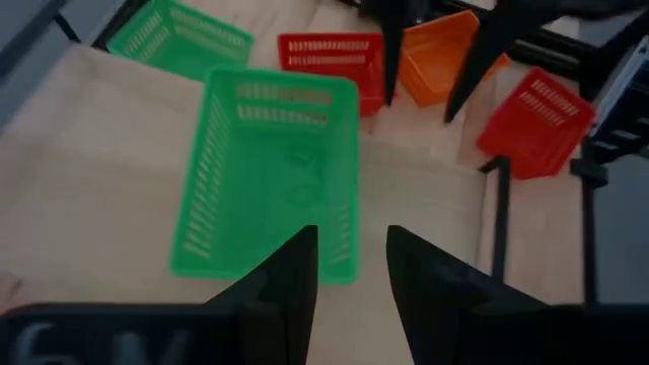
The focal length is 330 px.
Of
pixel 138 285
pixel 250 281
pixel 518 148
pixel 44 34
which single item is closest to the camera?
pixel 250 281

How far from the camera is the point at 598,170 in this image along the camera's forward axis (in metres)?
0.507

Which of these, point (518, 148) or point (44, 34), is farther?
point (518, 148)

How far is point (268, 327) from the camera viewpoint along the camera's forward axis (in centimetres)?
4.6

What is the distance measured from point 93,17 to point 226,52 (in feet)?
0.611

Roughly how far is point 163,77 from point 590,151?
62.2 centimetres

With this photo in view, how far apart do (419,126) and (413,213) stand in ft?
0.799

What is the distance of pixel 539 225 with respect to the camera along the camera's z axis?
1.524ft

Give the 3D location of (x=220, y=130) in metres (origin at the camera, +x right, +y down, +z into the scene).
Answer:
(-0.086, -0.045, 0.266)

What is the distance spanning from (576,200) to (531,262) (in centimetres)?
13.5

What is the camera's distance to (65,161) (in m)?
0.252

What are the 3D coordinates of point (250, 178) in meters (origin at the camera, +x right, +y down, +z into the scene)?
(-0.063, -0.006, 0.272)

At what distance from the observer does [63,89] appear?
272 mm

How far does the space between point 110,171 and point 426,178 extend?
26.4 cm

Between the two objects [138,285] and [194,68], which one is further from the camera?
[194,68]

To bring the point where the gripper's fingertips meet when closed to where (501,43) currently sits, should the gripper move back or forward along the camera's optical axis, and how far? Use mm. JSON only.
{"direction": "forward", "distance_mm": 77}

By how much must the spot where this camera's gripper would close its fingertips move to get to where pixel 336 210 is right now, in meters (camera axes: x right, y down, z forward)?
(-0.003, 0.000, 0.139)

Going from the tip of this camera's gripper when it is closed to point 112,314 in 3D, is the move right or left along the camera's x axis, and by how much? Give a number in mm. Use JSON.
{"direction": "left", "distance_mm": 32}

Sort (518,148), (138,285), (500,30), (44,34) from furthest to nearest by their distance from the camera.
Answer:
(518,148) > (44,34) > (138,285) > (500,30)

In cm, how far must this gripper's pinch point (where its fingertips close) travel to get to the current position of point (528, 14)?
16.0

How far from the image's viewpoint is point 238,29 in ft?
1.432

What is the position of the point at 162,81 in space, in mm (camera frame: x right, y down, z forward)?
(-145, -92, 289)

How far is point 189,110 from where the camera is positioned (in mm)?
284

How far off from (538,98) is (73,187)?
0.602 metres

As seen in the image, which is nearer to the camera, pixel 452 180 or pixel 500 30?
pixel 500 30

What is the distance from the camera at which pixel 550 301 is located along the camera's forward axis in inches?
16.93

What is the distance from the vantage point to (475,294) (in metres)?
0.063
